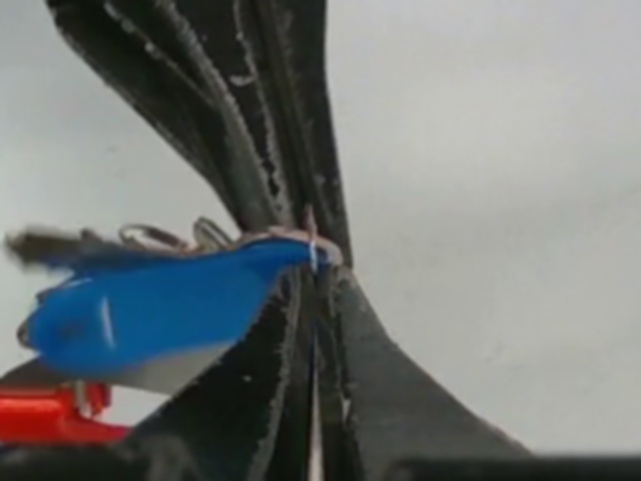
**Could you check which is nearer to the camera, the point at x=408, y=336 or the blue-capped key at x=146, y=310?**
blue-capped key at x=146, y=310

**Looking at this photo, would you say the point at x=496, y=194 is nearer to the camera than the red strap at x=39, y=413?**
nope

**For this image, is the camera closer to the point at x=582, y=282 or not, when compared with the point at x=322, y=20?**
nope

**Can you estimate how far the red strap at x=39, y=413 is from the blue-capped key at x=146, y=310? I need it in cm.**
3.6

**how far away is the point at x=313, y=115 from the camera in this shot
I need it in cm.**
15.9

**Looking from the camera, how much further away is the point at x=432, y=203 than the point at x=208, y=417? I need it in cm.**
40.4

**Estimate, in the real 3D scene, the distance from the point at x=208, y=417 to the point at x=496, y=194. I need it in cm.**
43.1

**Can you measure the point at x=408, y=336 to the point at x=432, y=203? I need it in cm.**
7.7

